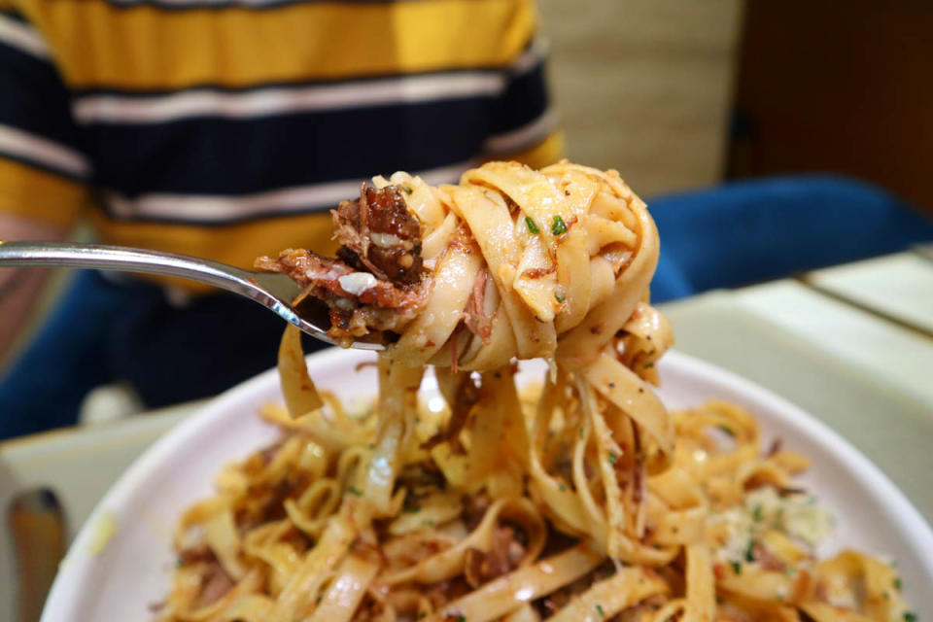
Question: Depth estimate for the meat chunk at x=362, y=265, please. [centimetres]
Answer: 14.5

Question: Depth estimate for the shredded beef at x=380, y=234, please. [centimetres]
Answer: 14.4

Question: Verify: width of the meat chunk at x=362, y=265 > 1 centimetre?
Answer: Yes.

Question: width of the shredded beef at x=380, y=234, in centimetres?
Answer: 1.5

